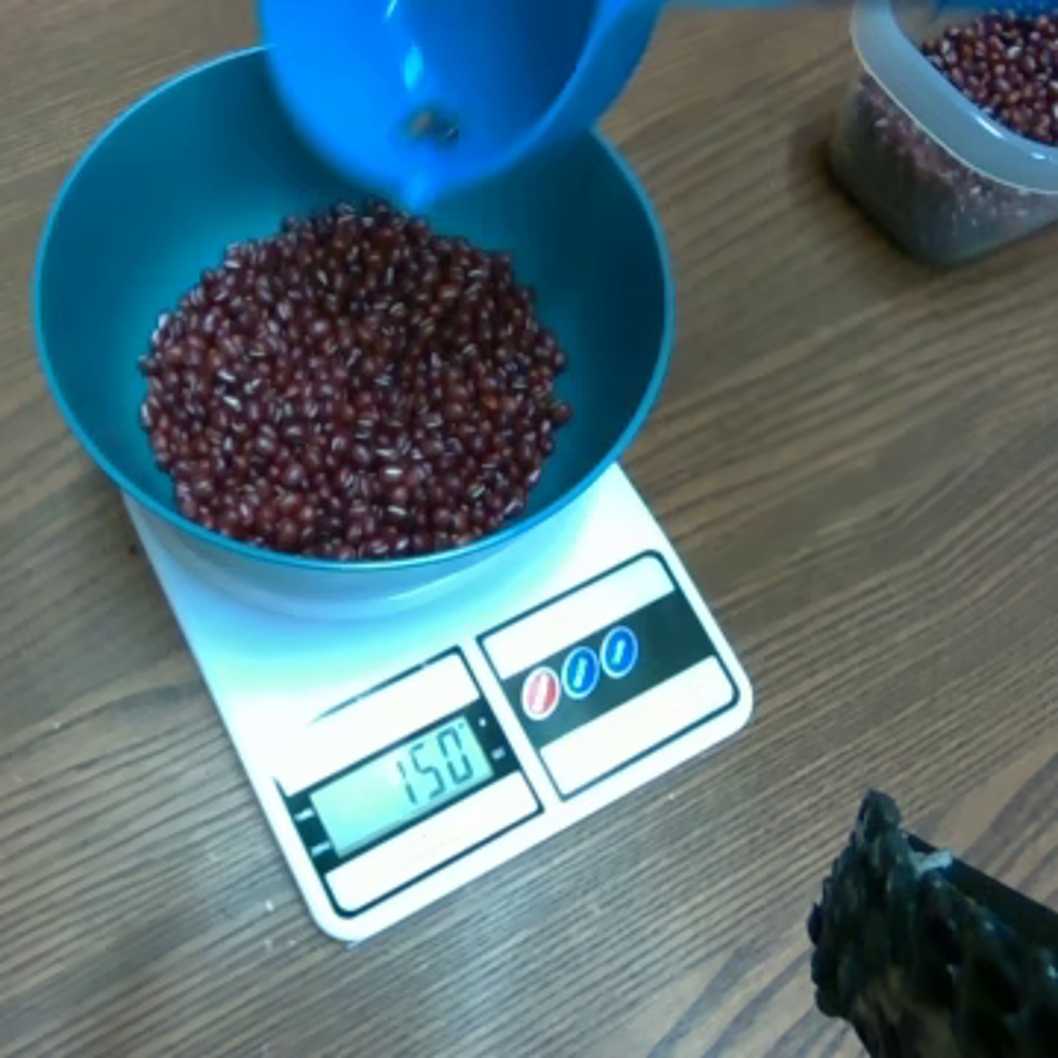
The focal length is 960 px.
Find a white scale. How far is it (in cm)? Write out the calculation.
Pixel: (451, 718)
Edges: (228, 729), (661, 530)
Span in the image = √((661 − 228)² + (729 − 530)²) = 477 px
Physical span ≈ 15.2 cm
Depth = focal length × physical span ÷ span in the image = 960 × 15.2 ÷ 477 = 30.6 cm
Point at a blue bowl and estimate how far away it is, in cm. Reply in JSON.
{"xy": [189, 180], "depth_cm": 29.2}
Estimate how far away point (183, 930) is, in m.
0.28
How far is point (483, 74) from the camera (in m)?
0.20
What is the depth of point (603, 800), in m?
0.29
